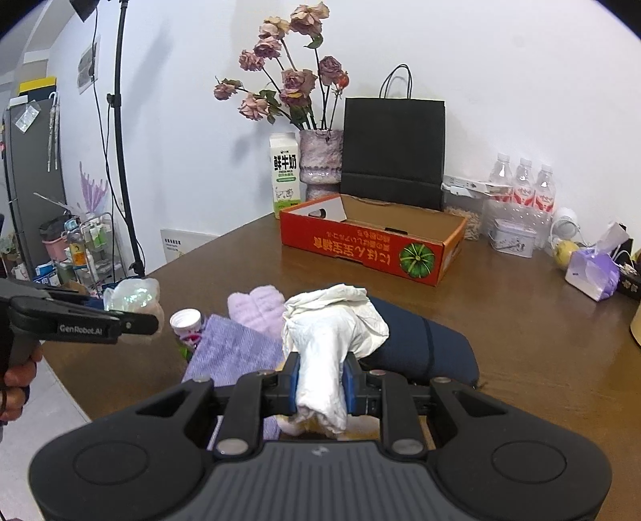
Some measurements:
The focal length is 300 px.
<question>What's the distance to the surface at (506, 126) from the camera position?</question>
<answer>56.2 centimetres</answer>
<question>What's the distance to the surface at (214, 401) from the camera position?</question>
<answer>8.4 centimetres</answer>
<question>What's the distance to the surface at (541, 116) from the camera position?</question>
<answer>49.8 centimetres</answer>
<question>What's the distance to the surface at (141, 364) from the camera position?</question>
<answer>28.7 centimetres</answer>
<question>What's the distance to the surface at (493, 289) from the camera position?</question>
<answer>43.6 centimetres</answer>
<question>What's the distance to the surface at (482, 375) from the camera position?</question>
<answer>27.4 centimetres</answer>
